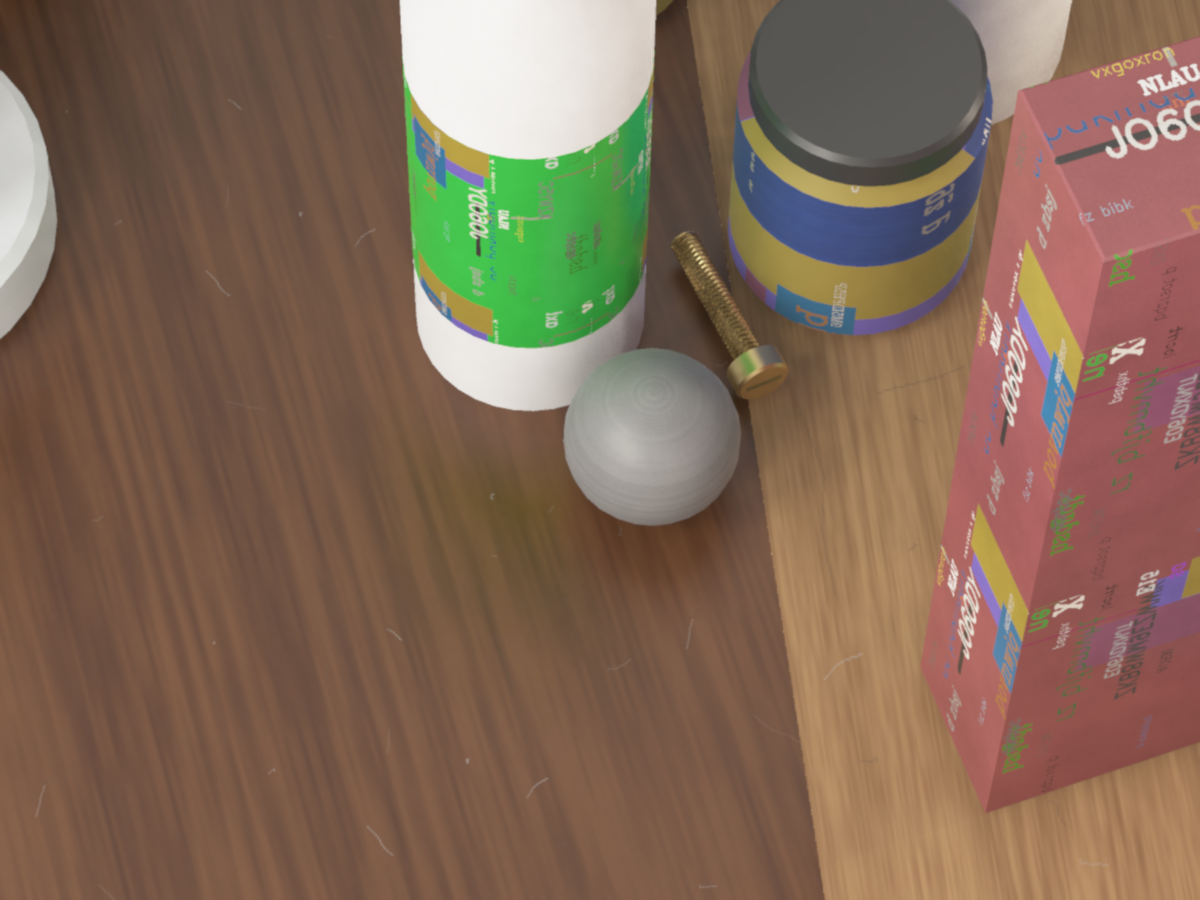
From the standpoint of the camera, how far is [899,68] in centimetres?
134.0

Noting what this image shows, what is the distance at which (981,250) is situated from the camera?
1429 mm

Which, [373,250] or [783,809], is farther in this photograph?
[373,250]

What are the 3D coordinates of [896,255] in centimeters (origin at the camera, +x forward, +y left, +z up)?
(136.5, -9.5, 6.2)

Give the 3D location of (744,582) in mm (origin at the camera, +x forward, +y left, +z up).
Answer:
(1367, -46, -43)

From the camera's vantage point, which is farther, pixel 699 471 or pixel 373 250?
pixel 373 250

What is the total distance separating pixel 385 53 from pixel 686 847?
0.32 meters

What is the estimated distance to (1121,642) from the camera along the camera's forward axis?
4.099 ft

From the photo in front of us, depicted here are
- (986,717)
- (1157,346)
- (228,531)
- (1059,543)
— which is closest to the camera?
(1157,346)

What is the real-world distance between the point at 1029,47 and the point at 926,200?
107 millimetres

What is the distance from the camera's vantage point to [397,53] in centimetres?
146.7

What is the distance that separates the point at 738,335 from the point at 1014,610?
20.7 centimetres

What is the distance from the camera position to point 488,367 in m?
1.38

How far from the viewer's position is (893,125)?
1329 mm

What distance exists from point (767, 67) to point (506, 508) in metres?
0.17

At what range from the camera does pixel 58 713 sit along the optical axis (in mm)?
1342

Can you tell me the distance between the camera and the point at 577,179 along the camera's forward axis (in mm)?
1282
